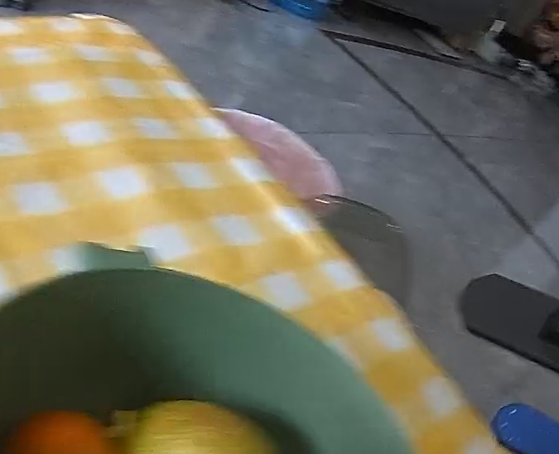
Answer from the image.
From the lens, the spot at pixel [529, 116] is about 327.5 cm away.
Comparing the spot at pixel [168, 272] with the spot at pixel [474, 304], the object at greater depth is the spot at pixel [168, 272].
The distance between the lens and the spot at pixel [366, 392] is 25.1 cm.
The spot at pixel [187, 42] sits 169.2 cm from the camera.
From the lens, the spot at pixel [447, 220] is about 164.0 cm away.
